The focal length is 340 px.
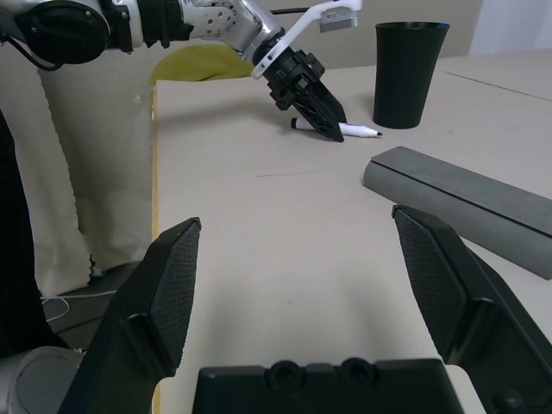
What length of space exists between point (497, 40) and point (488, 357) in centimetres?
136.1

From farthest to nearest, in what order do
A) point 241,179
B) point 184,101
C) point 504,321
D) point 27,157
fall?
point 27,157
point 184,101
point 241,179
point 504,321

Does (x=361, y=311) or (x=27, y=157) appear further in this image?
(x=27, y=157)

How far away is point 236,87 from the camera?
59.9 cm

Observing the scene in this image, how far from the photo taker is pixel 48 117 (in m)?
0.811

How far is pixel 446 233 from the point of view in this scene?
0.100 metres

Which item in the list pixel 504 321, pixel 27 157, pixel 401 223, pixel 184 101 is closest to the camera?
pixel 504 321

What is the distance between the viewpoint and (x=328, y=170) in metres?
0.341

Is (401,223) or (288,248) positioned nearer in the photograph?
(401,223)

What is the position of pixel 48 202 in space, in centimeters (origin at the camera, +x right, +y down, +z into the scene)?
(-60.1, -1.3, 90.3)

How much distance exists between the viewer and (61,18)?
285mm

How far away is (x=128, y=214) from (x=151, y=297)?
1.082m

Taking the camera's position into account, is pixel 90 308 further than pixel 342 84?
Yes

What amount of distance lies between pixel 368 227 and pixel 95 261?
109.5 cm

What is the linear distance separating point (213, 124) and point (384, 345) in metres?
0.348

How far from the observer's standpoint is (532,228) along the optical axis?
217 mm

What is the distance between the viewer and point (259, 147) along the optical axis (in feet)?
1.261

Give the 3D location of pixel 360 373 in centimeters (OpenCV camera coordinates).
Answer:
(1.7, 3.2, 6.4)

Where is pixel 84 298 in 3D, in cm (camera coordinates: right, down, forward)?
(-61.6, 30.2, 110.1)

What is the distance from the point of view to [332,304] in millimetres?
196

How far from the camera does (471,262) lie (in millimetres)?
88

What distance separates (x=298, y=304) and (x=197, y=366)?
0.065 m

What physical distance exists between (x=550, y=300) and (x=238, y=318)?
0.621 feet
